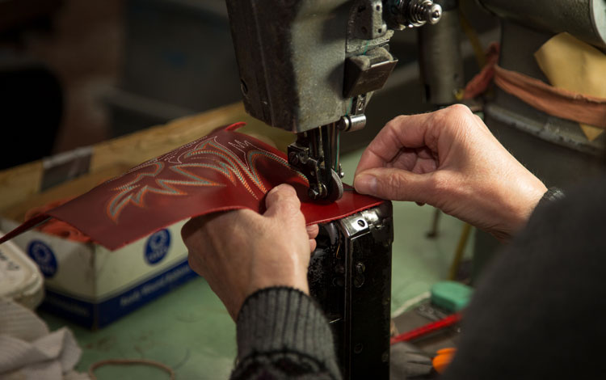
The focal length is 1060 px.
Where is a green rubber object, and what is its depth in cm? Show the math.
Position in the image: (451, 295)
Edge pixels: (431, 295), (470, 296)
Span in pixels = sqrt((470 - 431)^2 + (296 - 295)^2) = 39 px
True span: about 4.6 cm
Distance from the camera = focal length * true span / span in pixels = 1060 * 4.6 / 39 = 125.0 cm
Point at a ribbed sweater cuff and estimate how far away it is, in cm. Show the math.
Position in the image: (284, 326)
Edge pixels: (237, 315), (332, 338)
Span in pixels = sqrt((332 - 237)^2 + (338 - 315)^2) = 98 px
True span: about 7.9 cm
Distance from the camera = focal length * true span / span in pixels = 1060 * 7.9 / 98 = 85.4 cm
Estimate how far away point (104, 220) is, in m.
0.931
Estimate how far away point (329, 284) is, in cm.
100.8
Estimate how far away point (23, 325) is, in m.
1.153
